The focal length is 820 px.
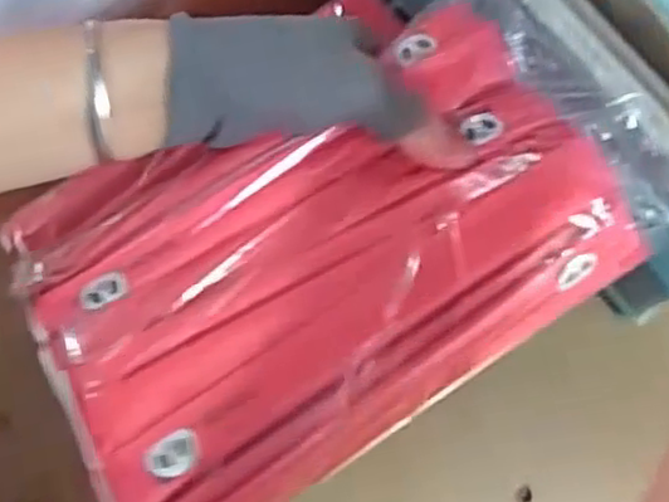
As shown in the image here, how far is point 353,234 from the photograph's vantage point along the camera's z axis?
1.123 ft

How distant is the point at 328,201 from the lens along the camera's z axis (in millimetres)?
347

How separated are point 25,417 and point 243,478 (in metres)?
0.21

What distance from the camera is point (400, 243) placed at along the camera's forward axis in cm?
34.1

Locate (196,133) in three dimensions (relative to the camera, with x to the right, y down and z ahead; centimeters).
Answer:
(-5.9, -5.0, 34.9)

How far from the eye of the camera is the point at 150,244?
346mm

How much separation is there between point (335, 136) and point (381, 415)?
0.12 meters

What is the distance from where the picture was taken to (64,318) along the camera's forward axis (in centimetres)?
33.9

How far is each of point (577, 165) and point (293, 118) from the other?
11.7cm

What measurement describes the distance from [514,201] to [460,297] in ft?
0.15

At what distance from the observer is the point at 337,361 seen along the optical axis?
326 millimetres

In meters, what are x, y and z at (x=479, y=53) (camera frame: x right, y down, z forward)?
(0.063, -0.087, 0.363)

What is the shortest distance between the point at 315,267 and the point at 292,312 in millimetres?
21

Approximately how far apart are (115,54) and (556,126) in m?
0.18

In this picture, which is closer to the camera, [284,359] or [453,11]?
[284,359]

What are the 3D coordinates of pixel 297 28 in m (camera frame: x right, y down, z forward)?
(-0.016, -0.096, 0.347)

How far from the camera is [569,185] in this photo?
34.4cm

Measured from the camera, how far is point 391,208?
13.63 inches

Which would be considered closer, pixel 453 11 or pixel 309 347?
pixel 309 347

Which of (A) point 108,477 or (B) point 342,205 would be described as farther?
(B) point 342,205

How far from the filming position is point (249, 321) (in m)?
0.33
